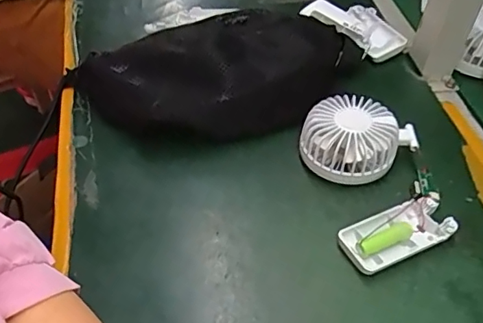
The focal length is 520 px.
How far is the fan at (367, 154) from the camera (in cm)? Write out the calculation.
Edge pixels: (335, 95), (408, 258)
Actual size ≈ 16.0 cm
Size in pixels = √((408 - 335)² + (258 - 95)²) = 179 px
Depth = focal length × actual size / size in pixels = 520 × 16.0 / 179 = 46.5 cm
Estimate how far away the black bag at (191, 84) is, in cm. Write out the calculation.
Edge pixels: (91, 104), (345, 40)
Actual size ≈ 27.9 cm
Size in pixels = √((345 - 91)² + (104 - 40)²) = 262 px
Depth = focal length × actual size / size in pixels = 520 × 27.9 / 262 = 55.4 cm
